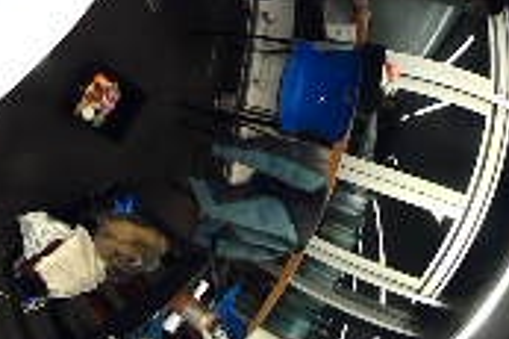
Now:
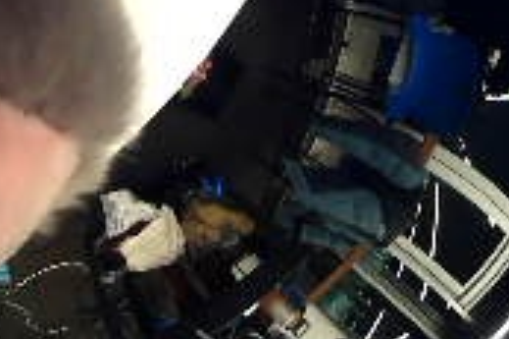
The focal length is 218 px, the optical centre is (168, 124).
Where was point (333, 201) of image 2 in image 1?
[237, 210]
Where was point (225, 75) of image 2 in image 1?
[128, 104]
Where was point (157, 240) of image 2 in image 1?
[74, 260]
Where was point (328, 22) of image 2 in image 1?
[236, 60]
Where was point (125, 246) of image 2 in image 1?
[41, 266]
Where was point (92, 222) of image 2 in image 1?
[10, 244]
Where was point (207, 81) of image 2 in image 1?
[115, 109]
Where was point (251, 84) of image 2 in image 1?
[160, 114]
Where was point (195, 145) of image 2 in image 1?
[109, 171]
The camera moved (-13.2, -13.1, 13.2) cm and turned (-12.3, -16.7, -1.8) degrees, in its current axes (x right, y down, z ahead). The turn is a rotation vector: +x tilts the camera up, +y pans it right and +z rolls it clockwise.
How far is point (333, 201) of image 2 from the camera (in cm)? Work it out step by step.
Same point in image 1: (237, 210)
Lens distortion: too large to triangulate
Depth ≈ 78.0 cm
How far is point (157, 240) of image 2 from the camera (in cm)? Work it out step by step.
Same point in image 1: (74, 260)
Lens distortion: too large to triangulate
Depth ≈ 98.7 cm
